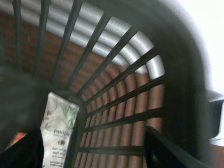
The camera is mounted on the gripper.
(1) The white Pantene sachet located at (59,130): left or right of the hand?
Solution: Left!
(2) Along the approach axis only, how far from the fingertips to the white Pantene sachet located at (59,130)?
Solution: That'd be 5.6 in.
